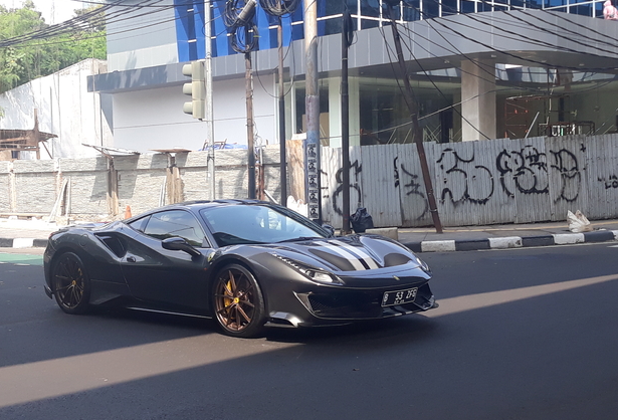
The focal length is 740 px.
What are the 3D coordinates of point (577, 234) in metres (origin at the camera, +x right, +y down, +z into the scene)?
(5.31, 0.49, 14.57)

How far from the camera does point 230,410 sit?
4504 mm

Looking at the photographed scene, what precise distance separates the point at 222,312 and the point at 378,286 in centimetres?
146

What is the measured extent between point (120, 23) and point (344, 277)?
32.5m

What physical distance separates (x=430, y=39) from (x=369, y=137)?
6.43 metres

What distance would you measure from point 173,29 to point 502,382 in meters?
31.3

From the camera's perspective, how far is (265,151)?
1955 centimetres

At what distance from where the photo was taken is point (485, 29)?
22.9 m

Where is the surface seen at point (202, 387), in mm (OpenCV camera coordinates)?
(-731, 1217, 5059)

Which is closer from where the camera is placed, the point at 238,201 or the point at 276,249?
the point at 276,249

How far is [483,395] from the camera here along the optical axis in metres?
4.60

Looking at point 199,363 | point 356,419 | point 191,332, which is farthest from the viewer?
point 191,332

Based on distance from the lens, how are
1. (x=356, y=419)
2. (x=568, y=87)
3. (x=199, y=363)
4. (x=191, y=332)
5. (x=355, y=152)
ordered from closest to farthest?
(x=356, y=419), (x=199, y=363), (x=191, y=332), (x=355, y=152), (x=568, y=87)

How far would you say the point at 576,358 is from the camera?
17.8 ft

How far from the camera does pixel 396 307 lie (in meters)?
6.23

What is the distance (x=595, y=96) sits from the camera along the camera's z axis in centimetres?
3490

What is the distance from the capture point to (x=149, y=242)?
24.1 feet

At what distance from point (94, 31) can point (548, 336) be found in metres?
63.9

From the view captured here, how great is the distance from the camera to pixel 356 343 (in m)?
6.13

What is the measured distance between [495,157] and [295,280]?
1239cm

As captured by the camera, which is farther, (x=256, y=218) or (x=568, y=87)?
(x=568, y=87)

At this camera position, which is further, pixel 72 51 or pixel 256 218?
pixel 72 51

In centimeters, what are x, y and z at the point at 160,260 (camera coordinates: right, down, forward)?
(-144, 49, 712)
